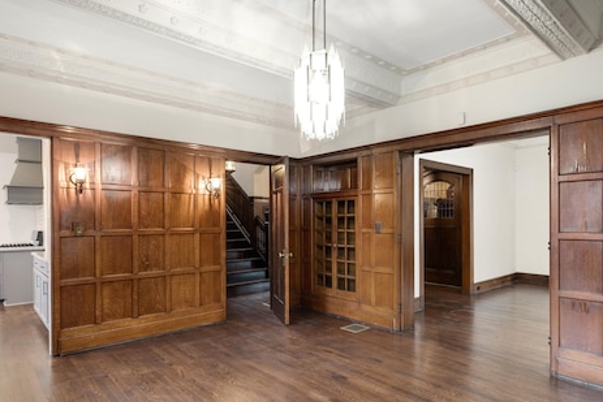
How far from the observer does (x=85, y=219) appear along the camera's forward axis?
440 cm

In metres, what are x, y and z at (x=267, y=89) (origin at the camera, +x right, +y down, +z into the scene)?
(-0.44, -1.45, 5.08)

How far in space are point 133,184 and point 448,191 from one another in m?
5.89

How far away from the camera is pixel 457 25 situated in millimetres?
3653

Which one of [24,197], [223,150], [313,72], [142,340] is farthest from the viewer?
[24,197]

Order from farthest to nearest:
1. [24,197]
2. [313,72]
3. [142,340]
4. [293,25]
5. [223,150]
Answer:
[24,197] > [223,150] > [142,340] > [293,25] > [313,72]

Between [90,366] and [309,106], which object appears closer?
[309,106]

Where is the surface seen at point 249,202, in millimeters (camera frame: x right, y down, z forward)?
(-1299, 46, 9533)

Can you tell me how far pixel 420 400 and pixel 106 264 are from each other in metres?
3.70

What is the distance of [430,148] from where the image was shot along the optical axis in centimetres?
481

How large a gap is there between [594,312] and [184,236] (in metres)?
4.58

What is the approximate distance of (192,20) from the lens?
3078 millimetres

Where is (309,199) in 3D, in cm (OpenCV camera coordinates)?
(13, -1, 631)

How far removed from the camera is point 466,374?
3581 millimetres

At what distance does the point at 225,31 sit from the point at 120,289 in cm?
322

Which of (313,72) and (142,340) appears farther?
(142,340)

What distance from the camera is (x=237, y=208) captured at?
968 cm

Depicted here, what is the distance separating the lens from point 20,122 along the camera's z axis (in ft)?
13.1

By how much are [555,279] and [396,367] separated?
171 cm

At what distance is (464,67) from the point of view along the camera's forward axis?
4.37 metres

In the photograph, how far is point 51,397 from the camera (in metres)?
3.11

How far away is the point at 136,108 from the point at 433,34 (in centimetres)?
350

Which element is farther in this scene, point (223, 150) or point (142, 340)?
point (223, 150)
